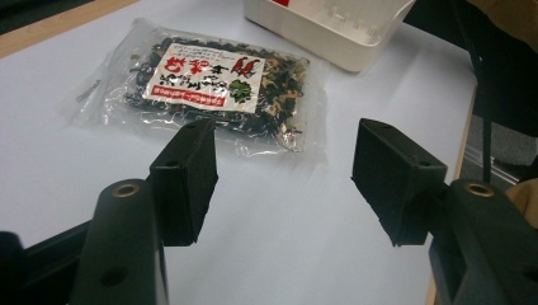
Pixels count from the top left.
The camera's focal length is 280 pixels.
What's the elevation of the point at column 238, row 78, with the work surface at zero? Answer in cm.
Its height is 2.6 cm.
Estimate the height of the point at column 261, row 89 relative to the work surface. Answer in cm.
It's 2.6 cm up.
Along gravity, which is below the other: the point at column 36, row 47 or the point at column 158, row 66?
The point at column 36, row 47 is lower.
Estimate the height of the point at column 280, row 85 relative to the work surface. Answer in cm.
It's 2.2 cm up.
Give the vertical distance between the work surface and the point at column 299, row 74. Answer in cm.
Its height is 1.7 cm.
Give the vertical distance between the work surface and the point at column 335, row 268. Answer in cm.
It's 0.0 cm up.
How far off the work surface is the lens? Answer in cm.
The camera is at 23.6 cm.
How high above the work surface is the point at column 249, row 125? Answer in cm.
Its height is 2.1 cm.
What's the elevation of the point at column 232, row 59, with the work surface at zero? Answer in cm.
It's 2.4 cm up.
